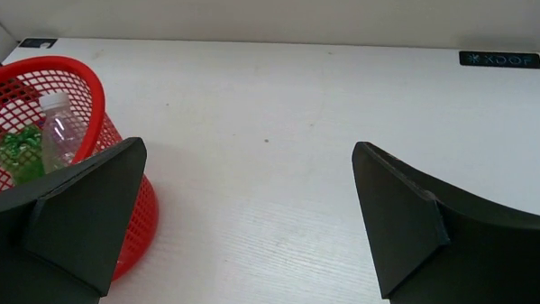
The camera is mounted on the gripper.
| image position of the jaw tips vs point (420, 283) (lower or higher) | higher |
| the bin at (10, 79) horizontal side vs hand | left |
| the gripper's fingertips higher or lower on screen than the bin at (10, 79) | lower |
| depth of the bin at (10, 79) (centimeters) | 42.2 |
